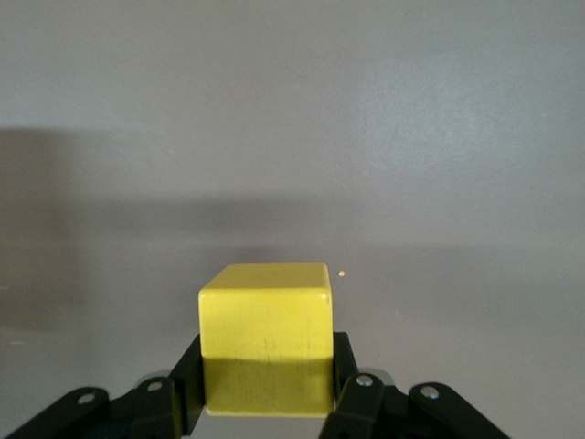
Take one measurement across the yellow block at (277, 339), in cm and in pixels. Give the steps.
Physical size ≈ 4.7 cm
Edges: (201, 339), (332, 339)
Size in the image = 332 - 201 = 131 px
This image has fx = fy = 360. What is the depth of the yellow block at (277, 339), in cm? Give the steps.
Depth = focal length * physical size / size in the image = 360 * 4.7 / 131 = 12.9 cm
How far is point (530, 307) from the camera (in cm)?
27.3
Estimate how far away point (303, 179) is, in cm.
27.5
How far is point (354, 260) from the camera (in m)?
0.281
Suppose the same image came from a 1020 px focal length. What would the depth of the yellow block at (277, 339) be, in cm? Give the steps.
Depth = focal length * physical size / size in the image = 1020 * 4.7 / 131 = 36.6 cm
